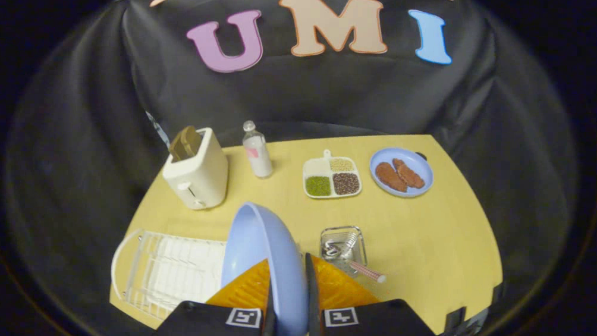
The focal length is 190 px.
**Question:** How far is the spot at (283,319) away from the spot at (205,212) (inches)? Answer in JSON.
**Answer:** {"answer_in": 21.4}

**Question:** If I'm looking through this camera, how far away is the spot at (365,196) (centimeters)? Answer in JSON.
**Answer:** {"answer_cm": 50.5}

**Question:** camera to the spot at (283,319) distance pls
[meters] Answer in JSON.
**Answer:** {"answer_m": 0.062}

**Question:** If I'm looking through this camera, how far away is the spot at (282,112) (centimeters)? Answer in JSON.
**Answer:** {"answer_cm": 82.1}

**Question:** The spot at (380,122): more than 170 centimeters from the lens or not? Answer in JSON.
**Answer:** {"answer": false}

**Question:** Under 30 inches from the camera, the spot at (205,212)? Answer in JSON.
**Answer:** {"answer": true}

